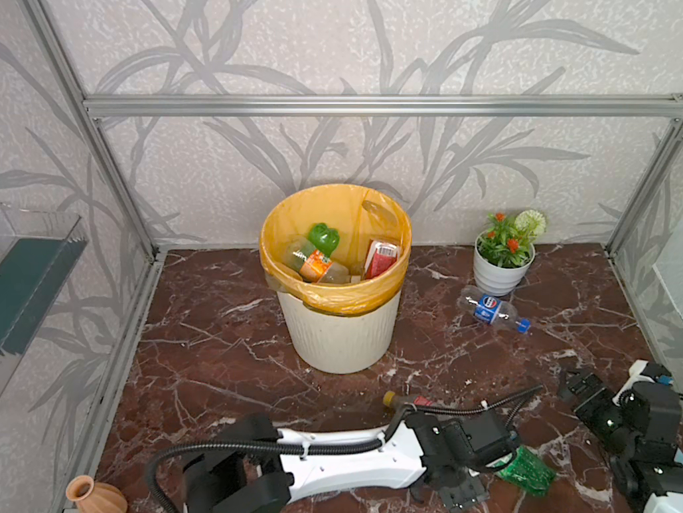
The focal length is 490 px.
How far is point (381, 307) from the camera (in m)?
0.849
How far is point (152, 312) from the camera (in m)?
1.110
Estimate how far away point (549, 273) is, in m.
1.190
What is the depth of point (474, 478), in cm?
71.9
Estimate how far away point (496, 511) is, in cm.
83.6
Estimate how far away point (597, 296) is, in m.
1.136
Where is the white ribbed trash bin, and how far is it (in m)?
(326, 342), 0.904 m
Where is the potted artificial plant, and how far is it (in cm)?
(504, 252), 103.6 cm
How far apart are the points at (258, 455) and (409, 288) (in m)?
0.704
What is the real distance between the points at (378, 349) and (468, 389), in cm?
20.1
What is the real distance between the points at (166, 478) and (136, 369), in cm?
25.4
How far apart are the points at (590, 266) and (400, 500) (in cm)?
74.1
